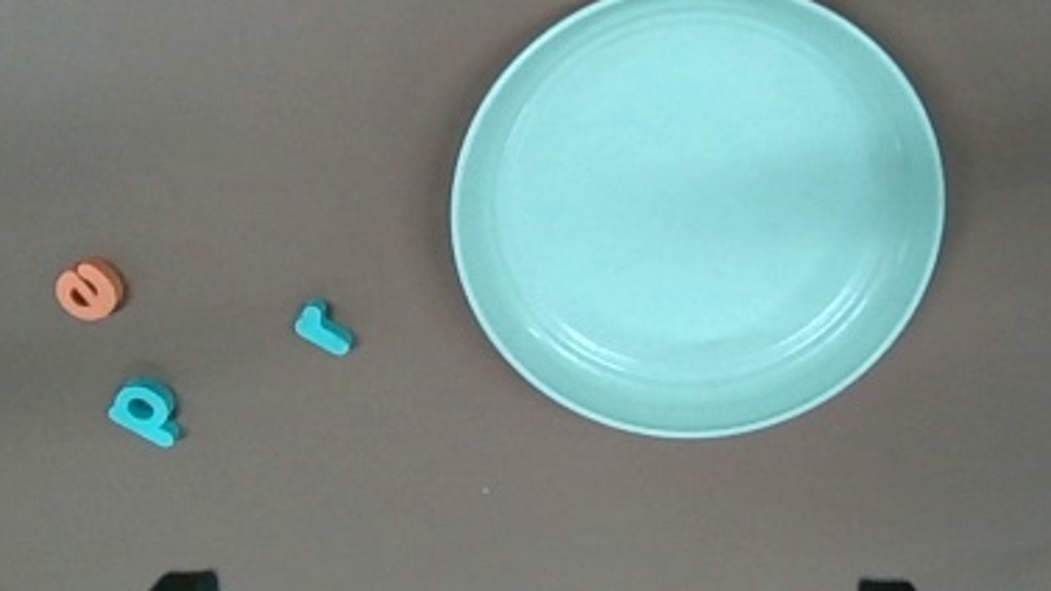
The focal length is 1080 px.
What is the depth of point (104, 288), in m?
0.462
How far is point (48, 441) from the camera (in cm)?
49.9
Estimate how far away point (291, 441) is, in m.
0.500
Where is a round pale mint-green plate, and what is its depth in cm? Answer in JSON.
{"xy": [698, 185], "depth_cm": 45.3}
